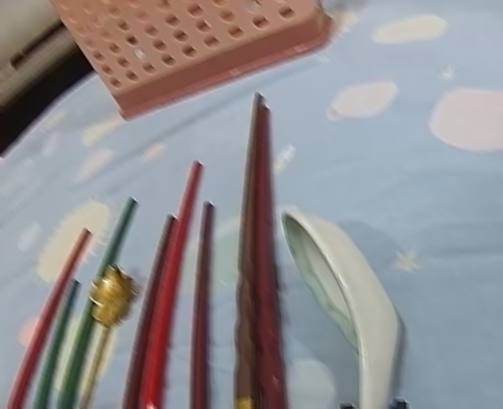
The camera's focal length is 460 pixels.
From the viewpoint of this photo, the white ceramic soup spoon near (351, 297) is 137 mm away.
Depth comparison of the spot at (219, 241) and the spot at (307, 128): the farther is the spot at (307, 128).
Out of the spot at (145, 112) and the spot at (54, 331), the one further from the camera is the spot at (145, 112).
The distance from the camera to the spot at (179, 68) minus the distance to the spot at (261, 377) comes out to 202 mm.
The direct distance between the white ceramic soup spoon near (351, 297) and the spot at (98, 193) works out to 224 mm.
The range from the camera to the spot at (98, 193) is 311 mm.
